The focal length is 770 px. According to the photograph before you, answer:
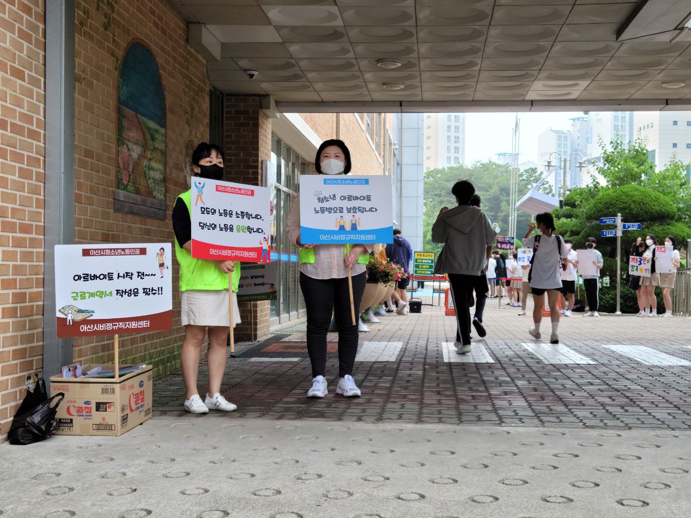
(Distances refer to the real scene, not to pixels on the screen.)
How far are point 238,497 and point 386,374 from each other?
432 cm

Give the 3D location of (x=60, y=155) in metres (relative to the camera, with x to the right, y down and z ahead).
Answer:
(-1.92, -0.70, 5.22)

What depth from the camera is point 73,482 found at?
12.3ft

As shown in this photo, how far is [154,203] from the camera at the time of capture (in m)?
7.29

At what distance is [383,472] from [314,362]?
7.75 feet

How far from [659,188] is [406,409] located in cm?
2892

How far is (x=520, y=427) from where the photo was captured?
5.07m

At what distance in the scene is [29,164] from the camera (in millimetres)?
4887

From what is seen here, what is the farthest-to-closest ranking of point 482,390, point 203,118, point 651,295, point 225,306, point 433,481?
point 651,295 > point 203,118 > point 482,390 > point 225,306 > point 433,481

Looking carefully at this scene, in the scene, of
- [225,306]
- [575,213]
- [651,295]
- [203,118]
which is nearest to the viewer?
[225,306]

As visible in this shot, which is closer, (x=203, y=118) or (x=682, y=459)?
(x=682, y=459)

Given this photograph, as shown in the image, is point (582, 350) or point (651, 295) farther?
point (651, 295)

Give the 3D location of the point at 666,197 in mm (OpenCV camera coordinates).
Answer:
(10031, -1915, 24203)

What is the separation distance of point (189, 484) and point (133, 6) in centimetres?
470

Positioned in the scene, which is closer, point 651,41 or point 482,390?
point 482,390

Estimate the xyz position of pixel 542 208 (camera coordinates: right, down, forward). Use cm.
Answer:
(735, -190, 2884)

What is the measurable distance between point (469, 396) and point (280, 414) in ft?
5.56

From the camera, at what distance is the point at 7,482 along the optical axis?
12.2 feet

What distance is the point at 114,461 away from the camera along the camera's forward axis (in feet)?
13.6

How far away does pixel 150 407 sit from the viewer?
17.5 feet

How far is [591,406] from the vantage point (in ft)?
19.3

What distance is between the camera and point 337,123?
61.2 ft

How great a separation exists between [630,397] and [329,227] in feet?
9.25
